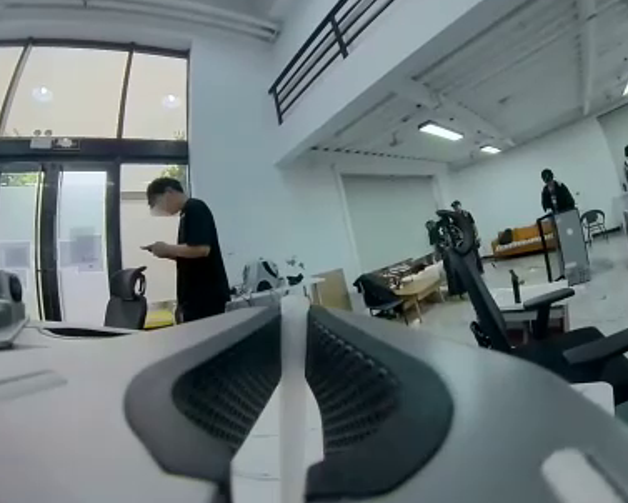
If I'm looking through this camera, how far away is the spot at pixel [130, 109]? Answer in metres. Depth: 2.536 metres.
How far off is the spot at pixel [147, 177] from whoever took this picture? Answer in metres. I'd estimate 2.727 metres.
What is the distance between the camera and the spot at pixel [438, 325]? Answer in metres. Looks like 3.205 metres.
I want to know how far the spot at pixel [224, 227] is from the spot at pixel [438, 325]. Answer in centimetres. Close to 301.4 centimetres.
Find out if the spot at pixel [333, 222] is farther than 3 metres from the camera Yes.
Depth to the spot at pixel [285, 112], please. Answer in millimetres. 3266 millimetres, roughly.
